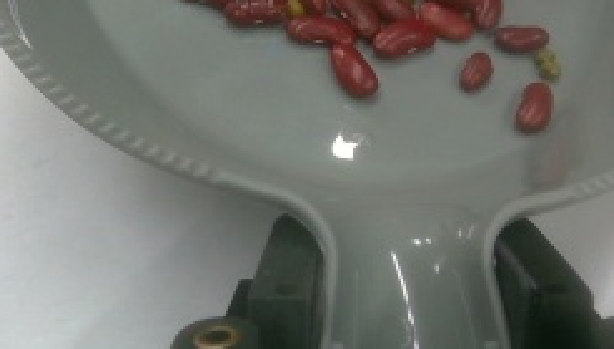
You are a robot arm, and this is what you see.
viewer distance to the spot at pixel x=477, y=171: 10.9 cm
measured distance the spot at pixel x=26, y=36 to the spot at pixel x=550, y=274: 9.2 cm
the spot at pixel x=605, y=124 to the spot at pixel x=550, y=274 depth separation: 4.3 cm
Distance (the spot at pixel x=512, y=129, the spot at pixel x=369, y=337): 6.6 cm
depth to the spot at pixel x=547, y=149: 11.3 cm
distance the spot at pixel x=477, y=171 to the spot at pixel x=605, y=124: 3.3 cm
the spot at pixel x=512, y=129 z distance from camera: 12.0 cm
the spot at pixel x=26, y=36 camera range: 9.6 cm
